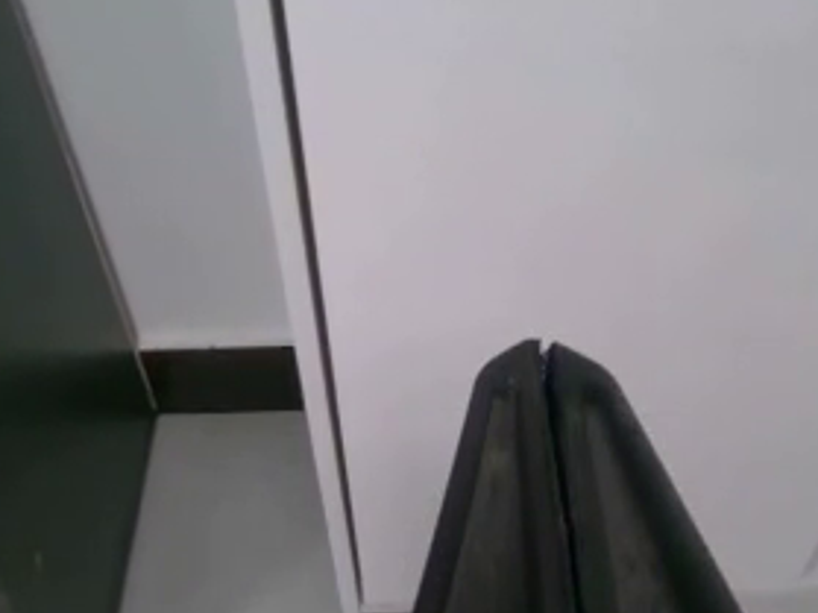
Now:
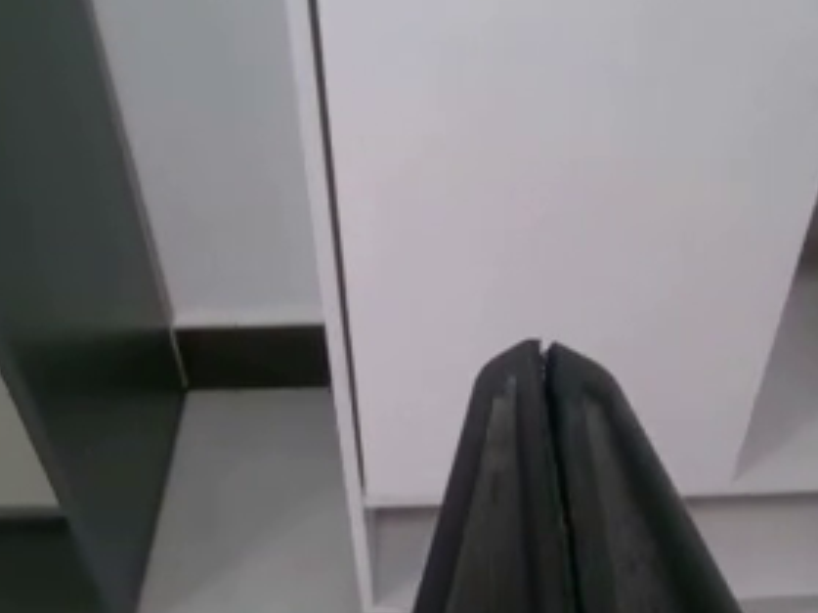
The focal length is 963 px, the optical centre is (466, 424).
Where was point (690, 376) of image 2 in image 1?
[762, 482]
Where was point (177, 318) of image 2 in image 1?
[142, 340]
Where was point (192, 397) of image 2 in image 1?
[163, 422]
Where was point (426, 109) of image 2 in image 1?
[445, 198]
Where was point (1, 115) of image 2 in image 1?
out of view
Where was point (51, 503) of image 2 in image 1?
out of view
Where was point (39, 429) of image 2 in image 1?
out of view
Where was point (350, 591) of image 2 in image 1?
out of view
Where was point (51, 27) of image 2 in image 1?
out of view
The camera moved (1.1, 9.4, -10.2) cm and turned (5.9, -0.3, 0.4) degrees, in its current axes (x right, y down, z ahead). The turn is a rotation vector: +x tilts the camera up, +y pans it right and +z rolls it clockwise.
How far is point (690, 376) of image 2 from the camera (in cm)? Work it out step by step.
Match in image 1: (762, 482)
Lens distortion: small
With the camera's turn undone = (762, 482) rotated by (-5.9, 0.3, -0.4) degrees = (772, 581)
Disparity in y = 581 − 376 = 205 px
Pixels from centre = 581 − 424 = 157 px
Depth = (focal length × move down − pixels from centre × move ahead) / disparity = (963 × 9.4 − 157 × (-10.2)) / 205 = (9052.2 − (-1601.4)) / 205 = 10653.6 / 205 = 52.0 cm
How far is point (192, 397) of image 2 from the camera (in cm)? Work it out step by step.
Match in image 1: (163, 422)
Lens distortion: small
With the camera's turn undone = (163, 422) rotated by (-5.9, 0.3, -0.4) degrees = (167, 524)
Disparity in y = 524 − 397 = 127 px
Pixels from centre = 524 − 424 = 100 px
Depth = (focal length × move down − pixels from centre × move ahead) / disparity = (963 × 9.4 − 100 × (-10.2)) / 127 = (9052.2 − (-1020)) / 127 = 10072.2 / 127 = 79.3 cm
